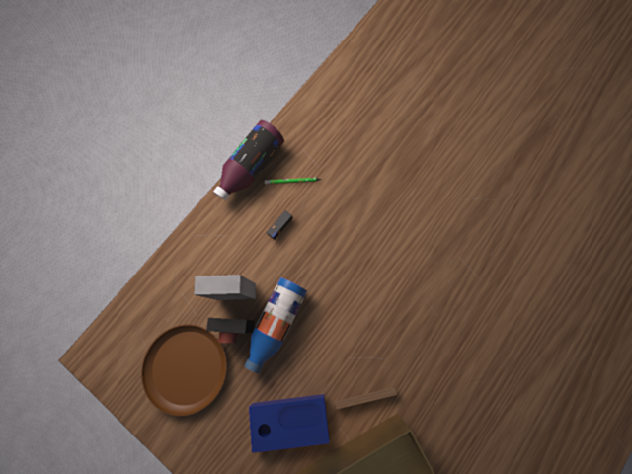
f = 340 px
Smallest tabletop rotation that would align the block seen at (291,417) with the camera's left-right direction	7 deg
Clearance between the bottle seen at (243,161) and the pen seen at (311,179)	18 millimetres
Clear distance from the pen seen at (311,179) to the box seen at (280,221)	66 millimetres
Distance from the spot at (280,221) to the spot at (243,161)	139 millimetres
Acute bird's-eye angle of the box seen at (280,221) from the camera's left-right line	51 deg
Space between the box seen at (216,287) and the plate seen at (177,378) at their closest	54 millimetres
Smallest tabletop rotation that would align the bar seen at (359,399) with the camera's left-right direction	13 deg
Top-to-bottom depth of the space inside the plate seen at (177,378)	13 millimetres
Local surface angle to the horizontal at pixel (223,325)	0 deg
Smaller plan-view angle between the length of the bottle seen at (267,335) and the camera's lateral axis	64 deg
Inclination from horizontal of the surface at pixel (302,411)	0 deg
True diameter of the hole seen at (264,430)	22 millimetres
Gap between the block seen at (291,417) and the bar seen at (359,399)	18 millimetres
